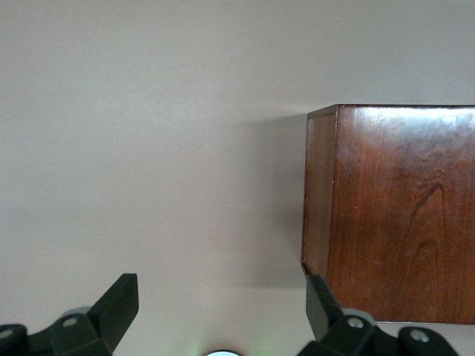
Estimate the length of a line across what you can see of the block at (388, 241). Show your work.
Real size ≈ 33.8 cm
Endpoints: (387, 320), (390, 105)
Apparent size = √((390 - 387)² + (320 - 105)²) = 215 px
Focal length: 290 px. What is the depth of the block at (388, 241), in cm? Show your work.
Depth = focal length · real size / apparent size = 290 · 33.8 / 215 = 45.6 cm
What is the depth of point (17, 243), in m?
0.69
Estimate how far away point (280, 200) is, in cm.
65.1
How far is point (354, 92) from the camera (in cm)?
60.8
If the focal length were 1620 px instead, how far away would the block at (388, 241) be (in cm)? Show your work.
Depth = focal length · real size / apparent size = 1620 · 33.8 / 215 = 254.7 cm
